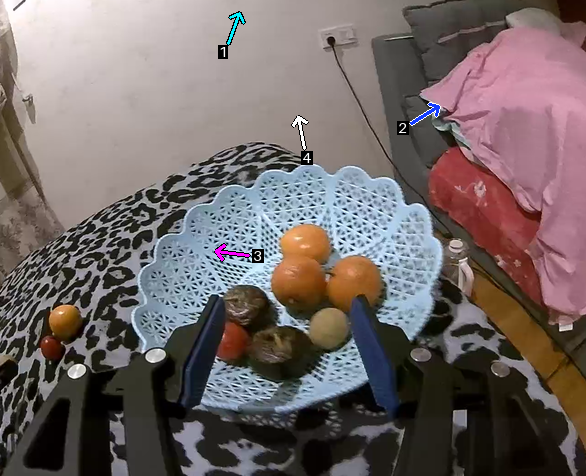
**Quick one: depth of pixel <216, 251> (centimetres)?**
approximately 25.5 cm

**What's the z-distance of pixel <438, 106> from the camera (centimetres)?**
approximately 92.5 cm

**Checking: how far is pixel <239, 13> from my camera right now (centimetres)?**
approximately 84.9 cm

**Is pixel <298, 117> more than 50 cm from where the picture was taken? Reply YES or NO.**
YES

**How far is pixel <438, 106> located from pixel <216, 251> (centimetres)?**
approximately 107.9 cm

